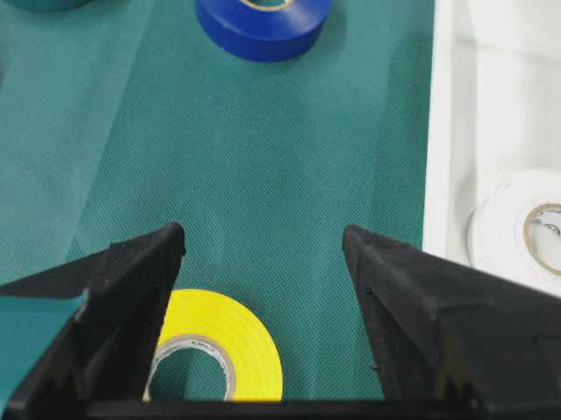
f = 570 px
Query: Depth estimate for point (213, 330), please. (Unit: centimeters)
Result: 22.8 centimeters
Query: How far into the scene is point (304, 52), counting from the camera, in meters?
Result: 0.313 meters
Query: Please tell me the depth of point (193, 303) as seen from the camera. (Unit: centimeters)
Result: 23.1 centimeters
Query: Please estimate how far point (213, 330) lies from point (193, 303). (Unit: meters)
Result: 0.014 meters
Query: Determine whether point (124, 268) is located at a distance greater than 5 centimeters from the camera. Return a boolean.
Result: True
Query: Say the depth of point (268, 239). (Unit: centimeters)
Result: 26.7 centimeters
